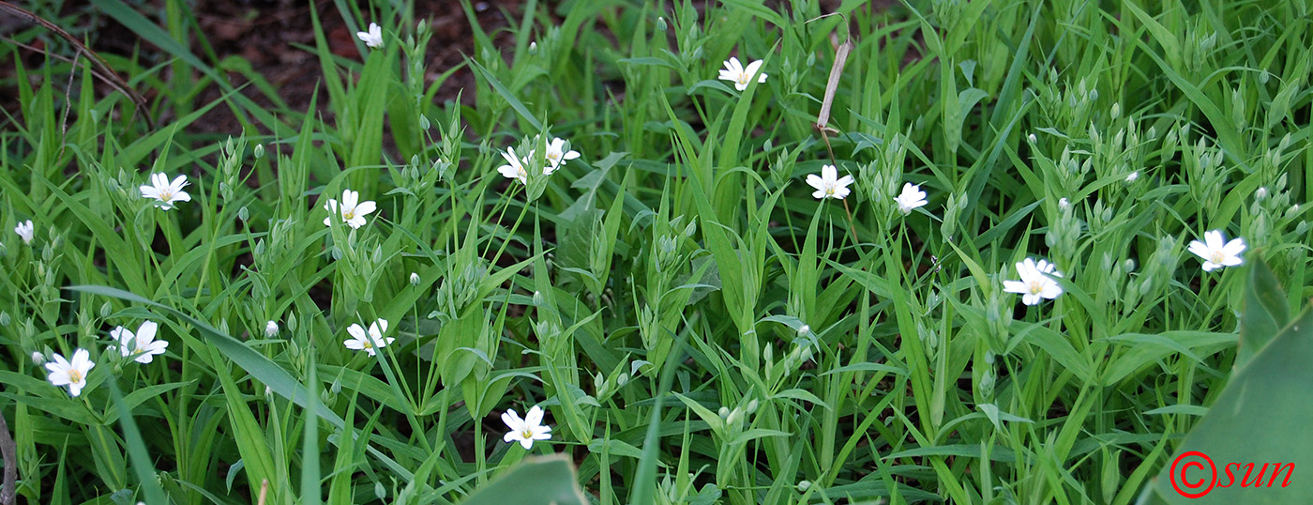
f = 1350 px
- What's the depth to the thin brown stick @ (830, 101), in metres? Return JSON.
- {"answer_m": 0.643}
